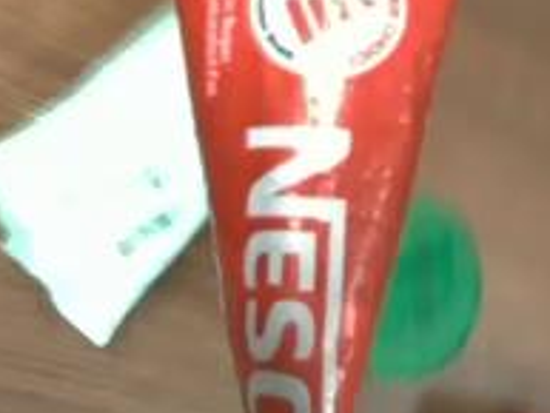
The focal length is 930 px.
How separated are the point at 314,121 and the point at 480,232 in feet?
1.27

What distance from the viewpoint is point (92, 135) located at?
334mm

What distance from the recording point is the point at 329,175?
2.84 inches

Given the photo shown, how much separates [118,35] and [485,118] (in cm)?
18.5

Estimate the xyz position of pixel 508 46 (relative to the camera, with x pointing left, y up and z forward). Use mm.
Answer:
(-116, 79, 452)

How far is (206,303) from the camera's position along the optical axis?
1.254 feet

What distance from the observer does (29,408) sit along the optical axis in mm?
351

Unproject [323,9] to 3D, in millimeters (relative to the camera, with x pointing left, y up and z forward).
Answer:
(-4, 15, 68)

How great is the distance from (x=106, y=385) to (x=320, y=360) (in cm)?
30.1

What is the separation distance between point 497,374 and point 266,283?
0.40m

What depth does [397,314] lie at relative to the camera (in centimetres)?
32.3

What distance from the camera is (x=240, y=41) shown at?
69 mm

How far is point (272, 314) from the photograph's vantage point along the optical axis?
76 millimetres

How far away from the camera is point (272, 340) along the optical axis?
0.250 feet

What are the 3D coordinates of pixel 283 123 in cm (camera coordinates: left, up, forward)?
(-0.1, 0.6, 7.1)

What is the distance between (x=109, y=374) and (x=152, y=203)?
0.07 meters

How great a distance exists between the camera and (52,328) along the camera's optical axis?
0.35m

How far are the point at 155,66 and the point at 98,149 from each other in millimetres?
38
